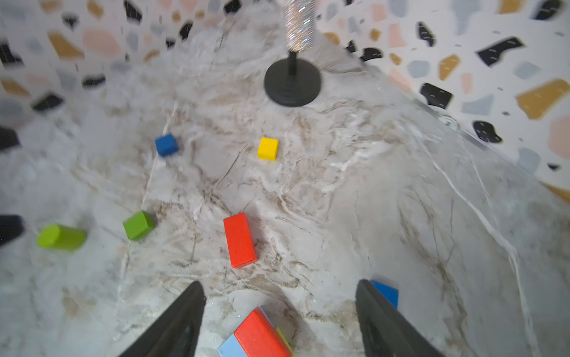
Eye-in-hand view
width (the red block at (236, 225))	3.2 cm.
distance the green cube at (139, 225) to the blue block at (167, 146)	12.4 cm.
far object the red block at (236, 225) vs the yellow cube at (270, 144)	The yellow cube.
